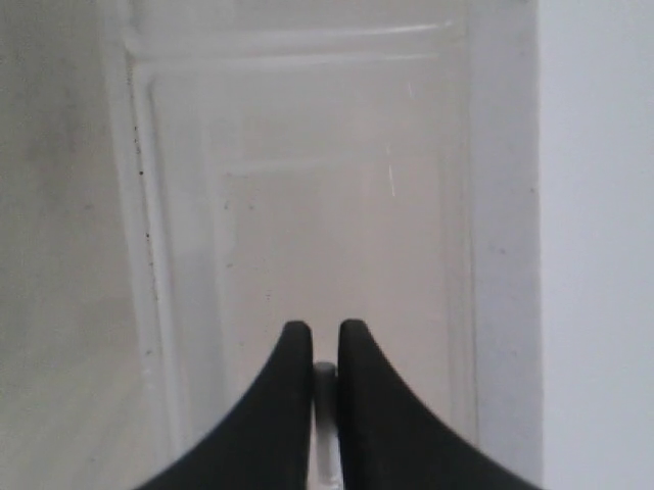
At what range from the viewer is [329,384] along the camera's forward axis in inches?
4.20

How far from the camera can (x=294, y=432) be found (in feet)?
0.242

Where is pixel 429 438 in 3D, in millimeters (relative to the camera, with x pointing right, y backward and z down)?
(15, -72, 30)

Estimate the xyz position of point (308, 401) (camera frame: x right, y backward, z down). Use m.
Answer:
(-0.003, -0.083, 0.029)

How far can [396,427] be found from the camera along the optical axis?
0.075m

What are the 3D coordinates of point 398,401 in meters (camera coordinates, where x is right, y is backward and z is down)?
(0.012, -0.083, 0.029)

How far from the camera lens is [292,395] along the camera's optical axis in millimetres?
84

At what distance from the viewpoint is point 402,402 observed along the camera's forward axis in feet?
0.270

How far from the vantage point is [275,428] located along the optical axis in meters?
0.074

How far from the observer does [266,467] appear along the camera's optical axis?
64 millimetres

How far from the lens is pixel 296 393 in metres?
0.085

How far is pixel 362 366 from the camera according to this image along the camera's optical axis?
0.307 feet
